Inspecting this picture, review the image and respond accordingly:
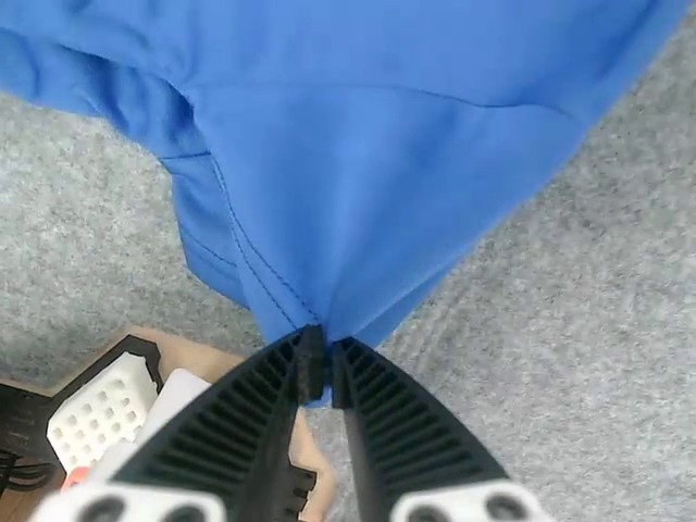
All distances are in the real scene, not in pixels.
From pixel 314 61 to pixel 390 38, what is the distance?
0.089 ft

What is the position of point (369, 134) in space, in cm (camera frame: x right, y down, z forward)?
(0.4, -4.4, 17.1)

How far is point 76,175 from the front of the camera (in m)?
0.20

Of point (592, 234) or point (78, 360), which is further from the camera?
point (78, 360)

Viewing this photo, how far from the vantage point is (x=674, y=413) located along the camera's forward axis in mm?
249

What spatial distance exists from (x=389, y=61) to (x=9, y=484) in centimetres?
31.3

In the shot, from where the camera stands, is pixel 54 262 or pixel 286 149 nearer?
pixel 286 149

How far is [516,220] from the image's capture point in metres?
0.21

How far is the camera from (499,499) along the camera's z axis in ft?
0.25

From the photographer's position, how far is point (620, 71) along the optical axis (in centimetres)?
16.9

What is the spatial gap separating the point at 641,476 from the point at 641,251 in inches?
5.38

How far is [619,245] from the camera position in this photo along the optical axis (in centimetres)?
21.1

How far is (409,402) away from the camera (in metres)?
0.10

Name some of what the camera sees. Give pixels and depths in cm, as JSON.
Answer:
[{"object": "white perforated block", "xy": [103, 408], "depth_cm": 22.6}, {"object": "grey worktop", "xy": [587, 327], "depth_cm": 22.8}]

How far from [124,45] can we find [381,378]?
0.14 meters

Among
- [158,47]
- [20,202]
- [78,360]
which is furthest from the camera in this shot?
[78,360]

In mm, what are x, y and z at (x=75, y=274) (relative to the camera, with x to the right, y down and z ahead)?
(-125, 6, 218)

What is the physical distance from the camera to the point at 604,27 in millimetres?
166
